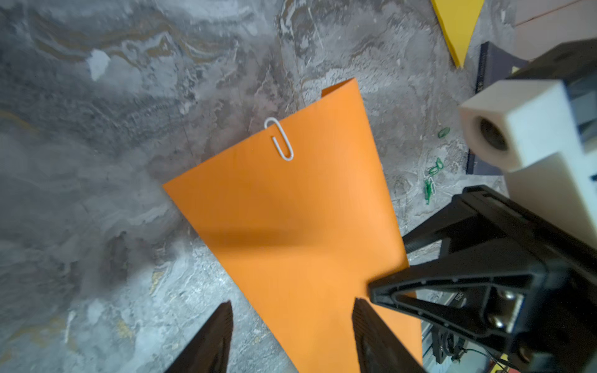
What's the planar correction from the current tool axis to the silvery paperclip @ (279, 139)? left 0.01 m, then up 0.06 m
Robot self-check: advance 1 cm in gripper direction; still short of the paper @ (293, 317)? yes
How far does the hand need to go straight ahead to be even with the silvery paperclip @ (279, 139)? approx. 0.03 m
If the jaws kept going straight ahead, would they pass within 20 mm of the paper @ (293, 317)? no
